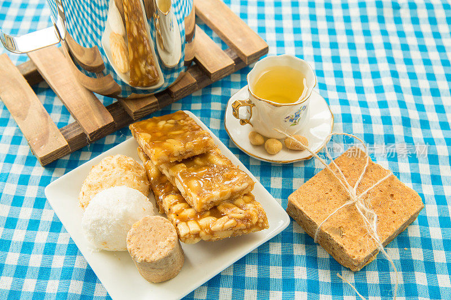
**Jaw opening for the brown sugar candy @ (x=347, y=218) (cm)? Roughly is fine.**
10

**What gripper opening do I need for the porcelain teacup (cm)? Roughly is fine.**
6

**Before the grasp: does the twine string bow fit within a 20 centimeters grip aperture?**
yes

